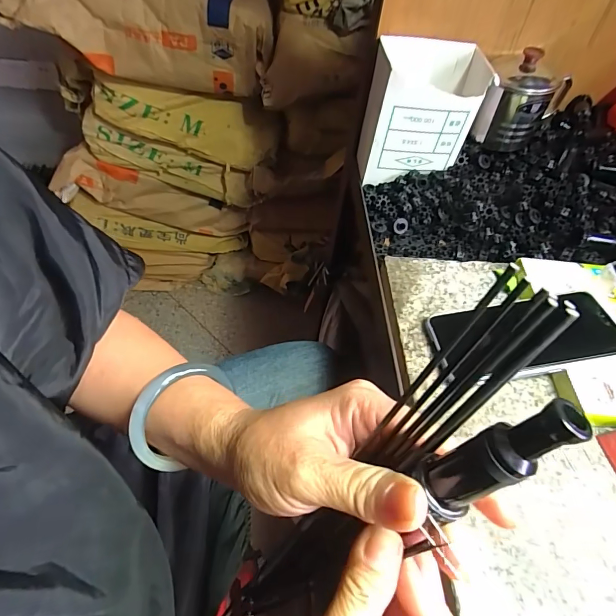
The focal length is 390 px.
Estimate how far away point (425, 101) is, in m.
0.44
